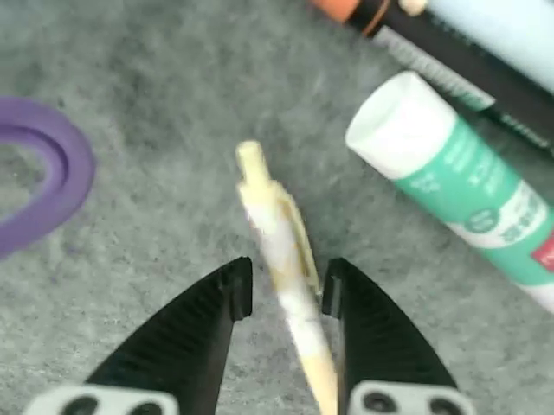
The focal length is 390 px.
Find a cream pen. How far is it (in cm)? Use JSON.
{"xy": [282, 252], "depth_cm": 11.6}
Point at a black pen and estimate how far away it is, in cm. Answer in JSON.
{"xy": [449, 77], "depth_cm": 8.5}
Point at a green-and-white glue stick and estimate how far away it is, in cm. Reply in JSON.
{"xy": [449, 181], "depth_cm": 8.3}
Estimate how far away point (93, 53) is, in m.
0.09
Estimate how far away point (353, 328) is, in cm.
9.6
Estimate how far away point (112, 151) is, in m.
0.11
